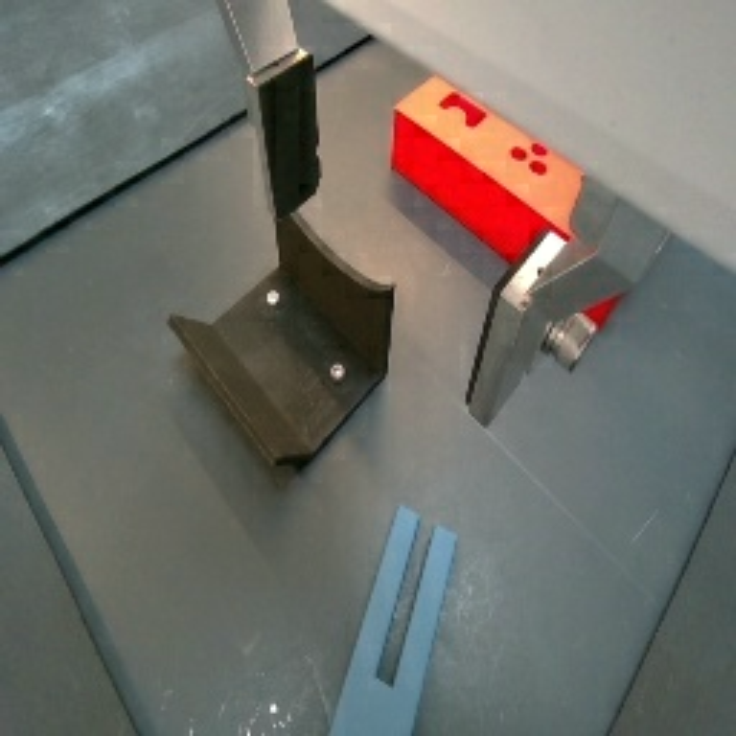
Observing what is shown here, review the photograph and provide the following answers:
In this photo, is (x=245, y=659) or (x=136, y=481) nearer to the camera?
(x=245, y=659)

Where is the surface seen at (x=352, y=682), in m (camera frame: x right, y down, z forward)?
(-0.004, 0.126, 0.238)

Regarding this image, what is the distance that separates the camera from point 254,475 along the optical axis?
12.04 inches

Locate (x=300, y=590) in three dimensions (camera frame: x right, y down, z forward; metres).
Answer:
(-0.036, 0.102, 0.273)

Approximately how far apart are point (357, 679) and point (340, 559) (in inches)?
2.23

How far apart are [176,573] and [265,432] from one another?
0.277 ft

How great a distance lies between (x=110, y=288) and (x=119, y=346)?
0.051m

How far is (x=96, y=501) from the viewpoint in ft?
0.969

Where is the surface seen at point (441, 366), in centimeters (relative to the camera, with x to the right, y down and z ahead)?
(6.3, -0.1, 34.8)

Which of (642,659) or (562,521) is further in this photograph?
(562,521)

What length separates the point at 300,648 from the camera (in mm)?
259

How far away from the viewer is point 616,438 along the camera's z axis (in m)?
0.323

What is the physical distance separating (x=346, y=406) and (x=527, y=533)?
0.449 ft

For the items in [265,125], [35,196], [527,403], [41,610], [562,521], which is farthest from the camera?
[35,196]

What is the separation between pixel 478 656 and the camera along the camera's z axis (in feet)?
0.848

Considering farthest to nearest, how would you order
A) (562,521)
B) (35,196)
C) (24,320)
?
(35,196) > (24,320) > (562,521)

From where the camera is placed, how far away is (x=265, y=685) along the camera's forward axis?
0.250 m

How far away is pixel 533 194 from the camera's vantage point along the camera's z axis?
0.365m

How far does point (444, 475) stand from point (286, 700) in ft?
0.468

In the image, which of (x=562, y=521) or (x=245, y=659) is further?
(x=562, y=521)

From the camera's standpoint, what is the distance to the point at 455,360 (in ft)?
1.151

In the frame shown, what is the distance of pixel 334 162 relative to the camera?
0.458 meters

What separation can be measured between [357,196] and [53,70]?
0.286 meters
